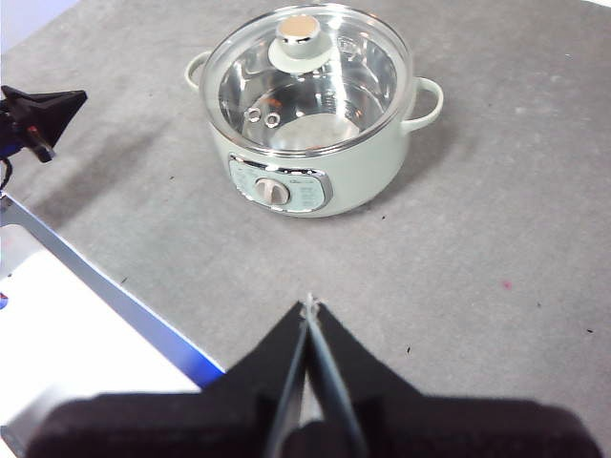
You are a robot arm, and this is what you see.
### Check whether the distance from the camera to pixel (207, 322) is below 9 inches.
no

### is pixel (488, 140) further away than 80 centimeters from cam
no

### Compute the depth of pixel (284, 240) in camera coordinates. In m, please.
0.534 meters

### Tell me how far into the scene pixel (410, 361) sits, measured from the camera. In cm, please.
44.8 centimeters

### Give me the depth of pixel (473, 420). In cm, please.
5.5 centimeters

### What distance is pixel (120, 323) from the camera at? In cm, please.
49.7 centimeters

